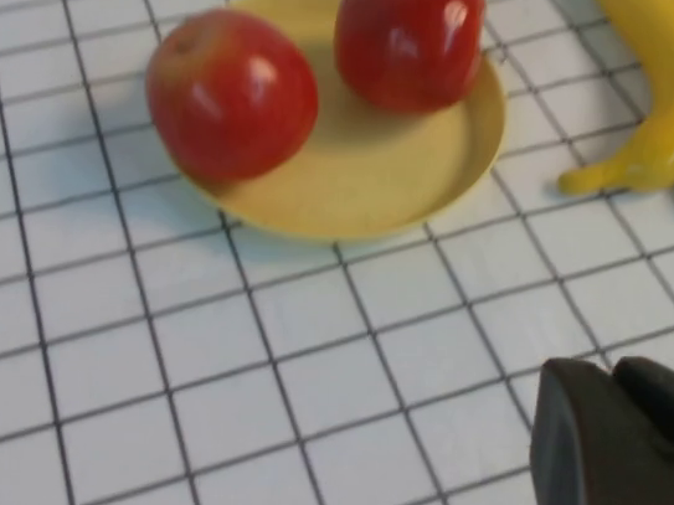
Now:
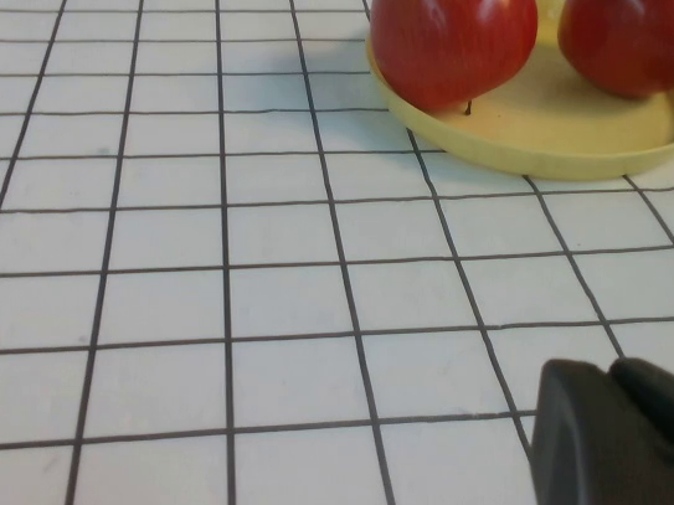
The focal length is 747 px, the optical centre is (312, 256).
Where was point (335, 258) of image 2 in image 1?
[160, 387]
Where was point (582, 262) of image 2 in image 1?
[386, 341]
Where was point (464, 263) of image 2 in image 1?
[281, 366]
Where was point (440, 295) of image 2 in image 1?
[261, 412]
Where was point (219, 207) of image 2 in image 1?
[38, 348]
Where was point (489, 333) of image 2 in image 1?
[307, 445]
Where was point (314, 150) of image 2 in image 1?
[124, 249]
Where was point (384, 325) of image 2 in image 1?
[214, 458]
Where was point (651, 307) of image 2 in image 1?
[442, 380]
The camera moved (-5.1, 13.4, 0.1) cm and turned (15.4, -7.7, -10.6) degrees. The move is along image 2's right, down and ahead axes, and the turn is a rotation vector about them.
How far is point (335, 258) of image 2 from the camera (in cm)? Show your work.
Match in image 1: (160, 387)
Lens distortion: small
Without the rotation = (160, 387) rotated by (-15.4, 7.7, 10.6) degrees = (212, 580)
Disparity in y = 580 - 258 = 322 px
Pixels from centre = 580 - 256 = 324 px
Depth = (focal length × move down - pixels from centre × move ahead) / disparity = (747 × 13.4 - 324 × 0.1) / 322 = (10009.8 - 32.4) / 322 = 9977.4 / 322 = 31.0 cm
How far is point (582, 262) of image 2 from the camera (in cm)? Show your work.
Match in image 1: (386, 341)
Lens distortion: small
Without the rotation = (386, 341) rotated by (-15.4, 7.7, 10.6) degrees = (460, 583)
Disparity in y = 583 - 262 = 321 px
Pixels from centre = 583 - 256 = 327 px
Depth = (focal length × move down - pixels from centre × move ahead) / disparity = (747 × 13.4 - 327 × 0.1) / 321 = (10009.8 - 32.7) / 321 = 9977.1 / 321 = 31.1 cm
